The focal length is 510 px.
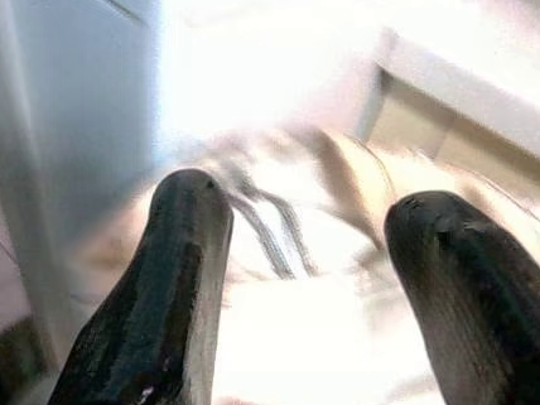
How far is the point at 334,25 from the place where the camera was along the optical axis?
0.912 feet

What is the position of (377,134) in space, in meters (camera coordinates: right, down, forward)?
(0.091, -0.059, 0.429)

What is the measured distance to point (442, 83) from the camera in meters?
0.379

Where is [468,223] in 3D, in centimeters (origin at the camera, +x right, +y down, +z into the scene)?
(3.2, 0.3, 8.1)

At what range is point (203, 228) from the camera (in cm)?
7.9

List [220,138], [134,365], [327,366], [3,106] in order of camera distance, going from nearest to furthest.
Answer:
1. [134,365]
2. [327,366]
3. [220,138]
4. [3,106]

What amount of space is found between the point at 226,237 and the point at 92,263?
0.427 feet

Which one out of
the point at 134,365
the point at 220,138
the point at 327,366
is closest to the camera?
the point at 134,365

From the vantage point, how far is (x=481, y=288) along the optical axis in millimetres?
70

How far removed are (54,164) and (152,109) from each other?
0.151 m

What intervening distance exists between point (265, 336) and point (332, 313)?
1.28 inches

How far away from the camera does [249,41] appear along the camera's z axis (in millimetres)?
231

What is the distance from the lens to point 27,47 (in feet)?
0.999

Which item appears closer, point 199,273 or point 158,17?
point 199,273

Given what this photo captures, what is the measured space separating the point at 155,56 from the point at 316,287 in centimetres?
12.9

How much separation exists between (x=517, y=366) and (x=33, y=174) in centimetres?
38.8

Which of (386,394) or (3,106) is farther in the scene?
(3,106)

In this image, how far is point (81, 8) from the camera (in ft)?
0.843

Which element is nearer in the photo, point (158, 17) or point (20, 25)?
point (158, 17)

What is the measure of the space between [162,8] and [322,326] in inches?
6.05

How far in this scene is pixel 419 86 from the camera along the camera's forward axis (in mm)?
391

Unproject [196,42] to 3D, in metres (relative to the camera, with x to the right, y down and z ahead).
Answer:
(-0.032, -0.068, 0.211)

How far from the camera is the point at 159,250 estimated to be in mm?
72
